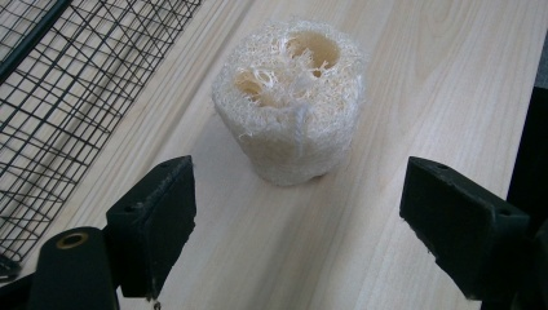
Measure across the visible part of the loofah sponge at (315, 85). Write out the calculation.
Actual span ≈ 5.8 cm
Edges: (235, 137), (362, 55)
Apparent span = sqrt((362 - 235)^2 + (137 - 55)^2) = 151 px
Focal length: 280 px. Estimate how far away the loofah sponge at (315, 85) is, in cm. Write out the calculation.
Depth = focal length * actual span / apparent span = 280 * 5.8 / 151 = 10.8 cm
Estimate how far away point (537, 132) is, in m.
0.18
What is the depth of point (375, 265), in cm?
16.0
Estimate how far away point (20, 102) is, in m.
0.20
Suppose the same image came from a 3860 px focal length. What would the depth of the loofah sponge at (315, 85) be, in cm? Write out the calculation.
Depth = focal length * actual span / apparent span = 3860 * 5.8 / 151 = 148.3 cm
